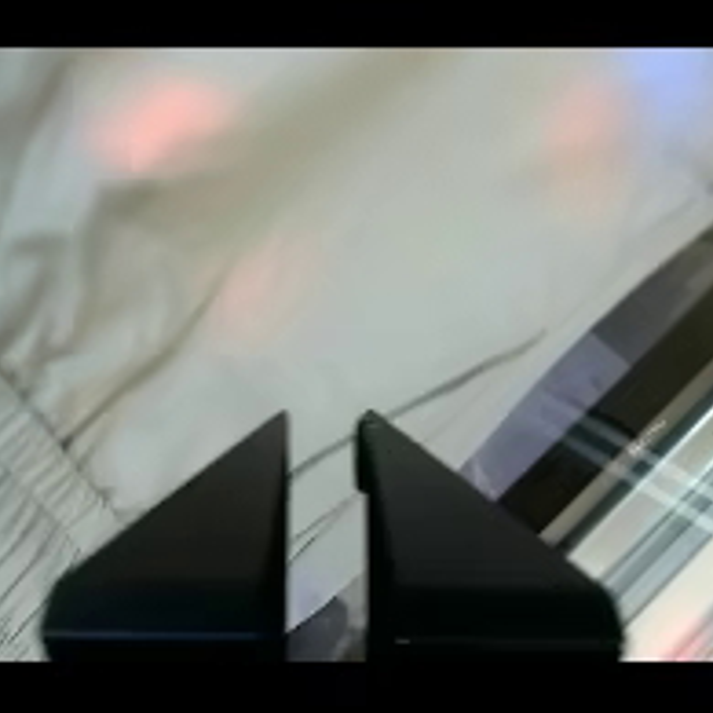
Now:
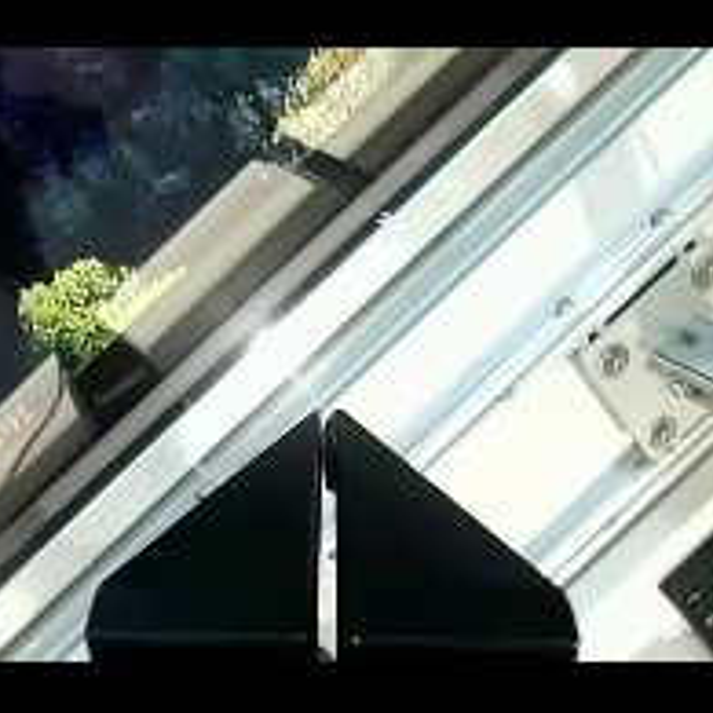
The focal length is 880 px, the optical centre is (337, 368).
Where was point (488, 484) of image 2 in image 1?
out of view
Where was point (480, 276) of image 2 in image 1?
[711, 585]
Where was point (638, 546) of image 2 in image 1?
out of view
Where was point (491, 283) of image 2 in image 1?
out of view
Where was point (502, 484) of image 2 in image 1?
out of view
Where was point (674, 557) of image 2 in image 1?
out of view
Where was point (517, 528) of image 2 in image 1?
out of view
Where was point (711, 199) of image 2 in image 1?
out of view
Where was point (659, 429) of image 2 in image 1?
out of view
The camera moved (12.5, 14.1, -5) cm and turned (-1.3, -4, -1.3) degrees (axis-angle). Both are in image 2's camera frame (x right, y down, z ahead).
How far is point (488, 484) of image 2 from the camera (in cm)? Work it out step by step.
In image 1: out of view, so can't triangulate
Estimated depth ≈ 47.7 cm
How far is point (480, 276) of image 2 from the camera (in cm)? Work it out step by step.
In image 1: (711, 585)
Lens distortion: small
Without the rotation = (711, 585) rotated by (1.3, 4, 1.3) degrees = (779, 580)
Parallax in y = 580 − 276 = 304 px
Pixels from centre = 580 − 368 = 212 px
Depth = (focal length × move down − pixels from centre × move ahead) ÷ parallax = (880 × 14.1 − 212 × (-5)) ÷ 304 = (12408 − (-1060)) ÷ 304 = 13468 ÷ 304 = 44.3 cm
